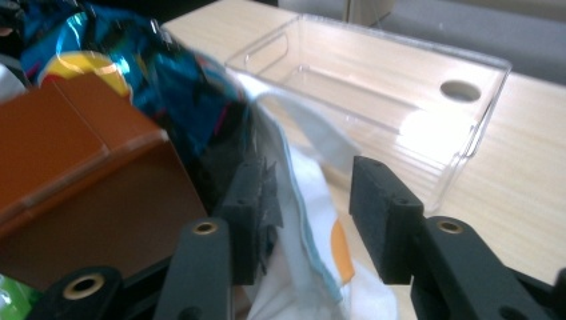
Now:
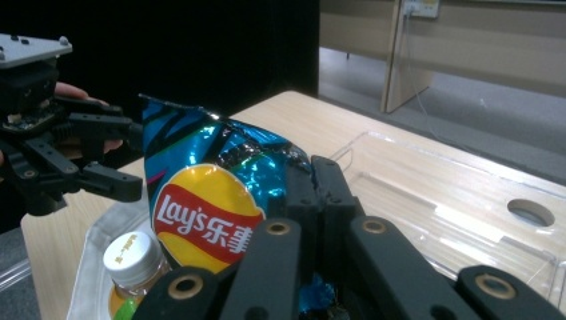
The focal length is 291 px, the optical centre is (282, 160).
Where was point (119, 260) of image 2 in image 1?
out of view
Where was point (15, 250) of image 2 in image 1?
out of view
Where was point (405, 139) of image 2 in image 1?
[348, 35]
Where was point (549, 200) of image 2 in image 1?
[476, 80]
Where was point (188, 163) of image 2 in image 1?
moved
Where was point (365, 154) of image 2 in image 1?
[306, 50]
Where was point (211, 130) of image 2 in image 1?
moved
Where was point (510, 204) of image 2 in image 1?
[443, 85]
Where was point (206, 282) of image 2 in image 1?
on the gripper
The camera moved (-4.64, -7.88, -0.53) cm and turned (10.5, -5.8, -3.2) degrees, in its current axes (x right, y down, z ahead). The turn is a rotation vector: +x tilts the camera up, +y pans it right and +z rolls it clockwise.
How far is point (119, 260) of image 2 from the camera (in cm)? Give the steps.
In image 1: out of view, so can't triangulate
Estimated depth ≈ 17.3 cm
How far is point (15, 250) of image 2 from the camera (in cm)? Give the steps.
In image 1: out of view, so can't triangulate
Estimated depth ≈ 119.6 cm
